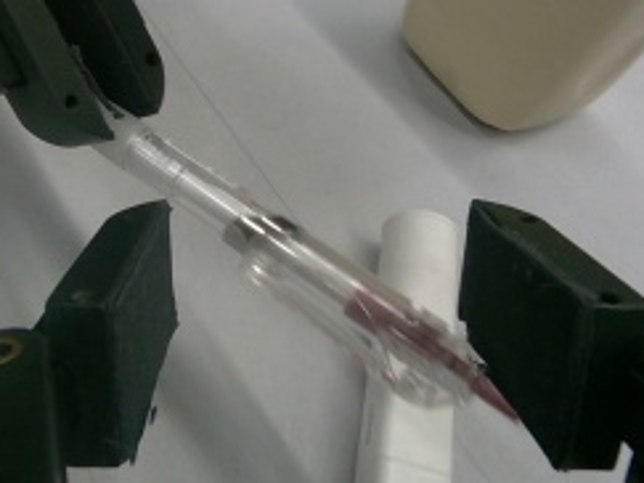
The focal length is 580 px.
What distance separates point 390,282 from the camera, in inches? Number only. 6.9
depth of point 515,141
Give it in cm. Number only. 25.5
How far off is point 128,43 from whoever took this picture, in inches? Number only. 4.8
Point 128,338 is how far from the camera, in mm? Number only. 71
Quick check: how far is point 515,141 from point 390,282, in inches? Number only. 4.6
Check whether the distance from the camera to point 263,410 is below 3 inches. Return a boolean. False
